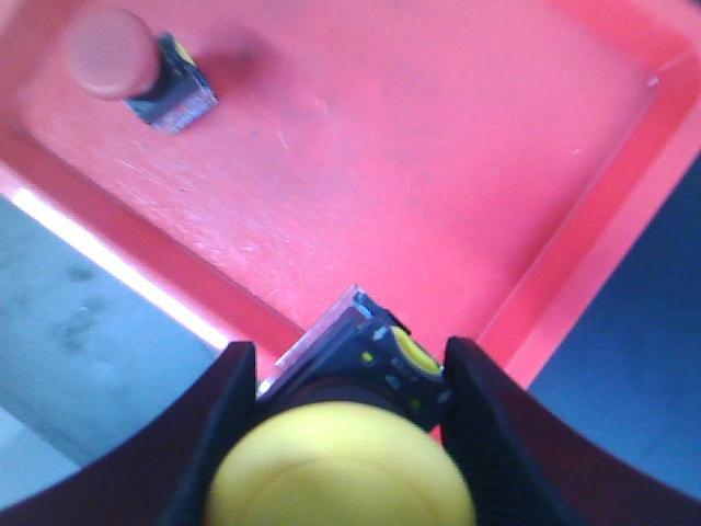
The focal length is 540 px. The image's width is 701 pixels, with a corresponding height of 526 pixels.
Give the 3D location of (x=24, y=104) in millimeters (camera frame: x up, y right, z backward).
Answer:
(80, -180, -304)

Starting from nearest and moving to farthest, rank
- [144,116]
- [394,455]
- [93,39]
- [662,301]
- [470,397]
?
[394,455] → [470,397] → [93,39] → [144,116] → [662,301]

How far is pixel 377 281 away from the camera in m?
0.295

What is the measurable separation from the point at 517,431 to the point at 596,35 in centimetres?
26.4

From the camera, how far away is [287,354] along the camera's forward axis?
117mm

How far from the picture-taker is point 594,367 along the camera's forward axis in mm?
291

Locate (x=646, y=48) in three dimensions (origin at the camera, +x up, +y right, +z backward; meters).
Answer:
(0.099, 0.147, -0.274)

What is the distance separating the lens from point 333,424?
0.081 m

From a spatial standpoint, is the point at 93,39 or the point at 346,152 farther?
the point at 346,152

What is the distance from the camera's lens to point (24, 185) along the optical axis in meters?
0.276

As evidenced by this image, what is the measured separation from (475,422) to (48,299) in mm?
285

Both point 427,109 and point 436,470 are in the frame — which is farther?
point 427,109

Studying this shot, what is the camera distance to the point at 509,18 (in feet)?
0.945

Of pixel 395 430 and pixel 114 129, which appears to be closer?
pixel 395 430

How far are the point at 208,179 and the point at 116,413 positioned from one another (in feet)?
0.464

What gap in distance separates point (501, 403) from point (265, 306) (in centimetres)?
22.2

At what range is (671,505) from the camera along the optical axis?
0.212 feet

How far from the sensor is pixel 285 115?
0.296m

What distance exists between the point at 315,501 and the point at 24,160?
0.924ft

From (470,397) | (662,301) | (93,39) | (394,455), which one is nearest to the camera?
(394,455)

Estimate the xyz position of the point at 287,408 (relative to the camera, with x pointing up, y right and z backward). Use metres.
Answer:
(-0.031, -0.012, -0.105)

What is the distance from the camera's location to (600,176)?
0.931 feet

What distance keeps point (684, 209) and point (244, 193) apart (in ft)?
0.754
